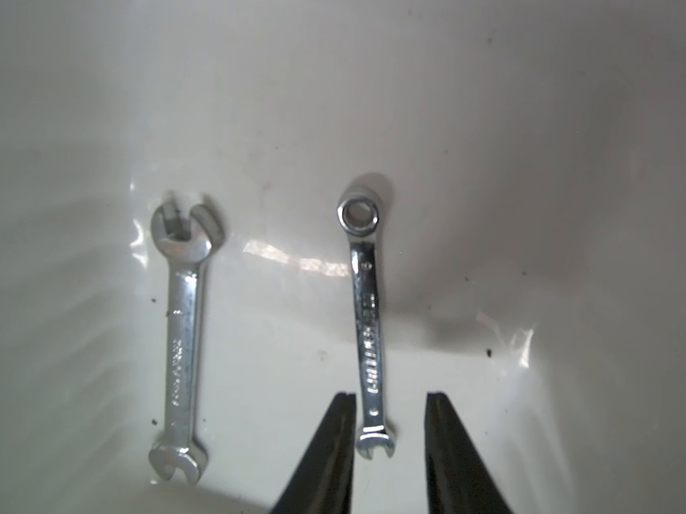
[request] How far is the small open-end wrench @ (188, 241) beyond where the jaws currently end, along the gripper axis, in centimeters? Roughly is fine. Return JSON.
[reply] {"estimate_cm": 3}
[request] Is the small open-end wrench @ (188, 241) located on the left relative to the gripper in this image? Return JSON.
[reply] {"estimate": true}
